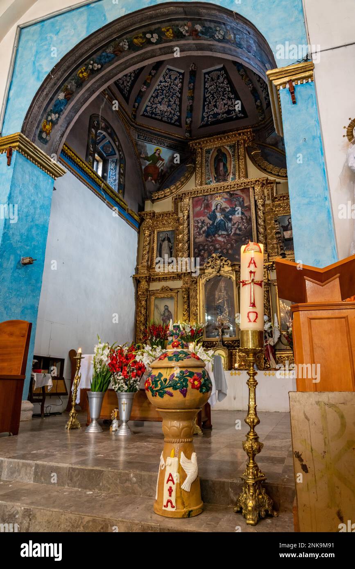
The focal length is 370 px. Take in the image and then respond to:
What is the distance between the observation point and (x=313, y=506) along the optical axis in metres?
1.41

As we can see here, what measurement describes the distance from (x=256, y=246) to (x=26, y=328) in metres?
3.38

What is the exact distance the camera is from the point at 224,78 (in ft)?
38.5

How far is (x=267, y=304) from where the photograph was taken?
34.0 ft

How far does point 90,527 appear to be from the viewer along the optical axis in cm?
188

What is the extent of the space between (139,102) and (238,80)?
3187 millimetres

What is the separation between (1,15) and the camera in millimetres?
7246

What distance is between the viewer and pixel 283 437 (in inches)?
159

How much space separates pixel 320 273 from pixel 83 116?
31.2ft

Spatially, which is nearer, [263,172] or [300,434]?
[300,434]

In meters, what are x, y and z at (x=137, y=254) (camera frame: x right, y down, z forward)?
(-1.34, -1.02, 12.63)

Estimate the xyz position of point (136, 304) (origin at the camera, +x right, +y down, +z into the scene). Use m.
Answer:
(-1.33, 0.64, 12.02)

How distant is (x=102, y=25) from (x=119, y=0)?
0.55 m

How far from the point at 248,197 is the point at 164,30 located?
18.9 ft

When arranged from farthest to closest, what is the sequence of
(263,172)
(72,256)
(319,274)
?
(263,172), (72,256), (319,274)

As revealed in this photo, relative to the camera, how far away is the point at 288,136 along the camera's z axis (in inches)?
183

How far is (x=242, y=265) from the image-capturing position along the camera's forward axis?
2104mm

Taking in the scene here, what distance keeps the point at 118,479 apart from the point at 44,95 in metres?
6.77

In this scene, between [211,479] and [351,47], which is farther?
[351,47]

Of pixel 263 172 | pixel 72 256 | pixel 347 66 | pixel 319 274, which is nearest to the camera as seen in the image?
pixel 319 274

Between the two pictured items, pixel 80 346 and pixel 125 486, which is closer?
pixel 125 486

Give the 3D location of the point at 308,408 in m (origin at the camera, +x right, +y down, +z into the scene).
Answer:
(0.53, 0.50, 1.51)

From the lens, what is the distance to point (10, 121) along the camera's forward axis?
6.67 metres
